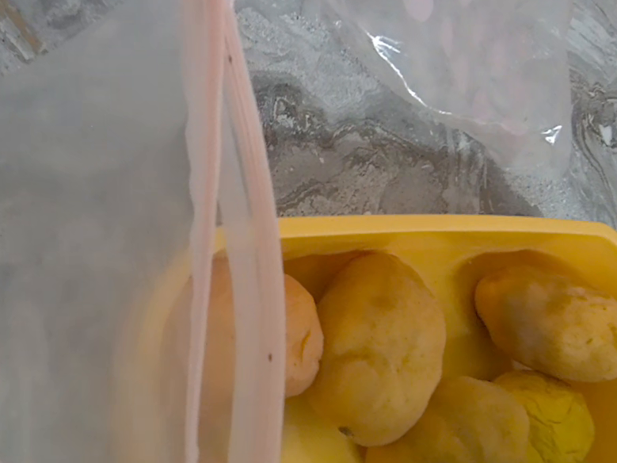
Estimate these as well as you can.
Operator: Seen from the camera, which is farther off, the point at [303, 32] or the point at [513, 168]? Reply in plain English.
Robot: I'd go with the point at [513, 168].
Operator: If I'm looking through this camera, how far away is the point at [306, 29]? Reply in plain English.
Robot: I'd say 32.6 cm.
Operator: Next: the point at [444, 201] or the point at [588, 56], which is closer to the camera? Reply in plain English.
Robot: I'd say the point at [444, 201].
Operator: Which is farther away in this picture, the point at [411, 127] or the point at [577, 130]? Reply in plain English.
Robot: That would be the point at [577, 130].
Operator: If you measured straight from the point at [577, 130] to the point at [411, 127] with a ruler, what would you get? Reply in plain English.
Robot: Roughly 20.8 cm in a straight line.
